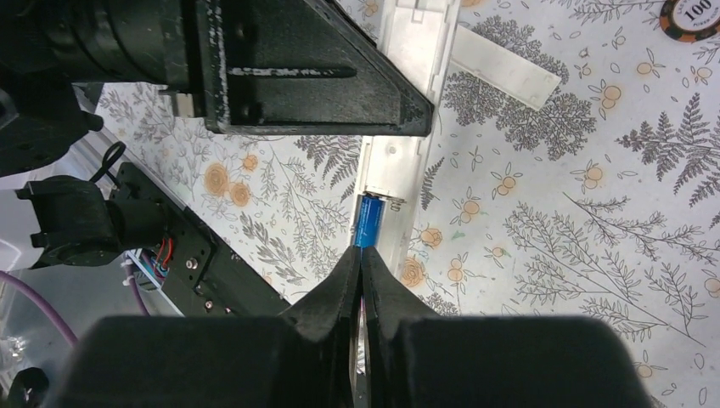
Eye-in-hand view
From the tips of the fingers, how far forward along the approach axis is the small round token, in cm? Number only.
17.3

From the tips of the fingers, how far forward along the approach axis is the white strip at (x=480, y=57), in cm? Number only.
21.0

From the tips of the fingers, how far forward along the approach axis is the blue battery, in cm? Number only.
2.6

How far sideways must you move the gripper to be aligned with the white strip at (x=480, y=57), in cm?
9.9 right

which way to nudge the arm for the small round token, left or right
right

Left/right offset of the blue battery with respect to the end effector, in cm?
0.4 right

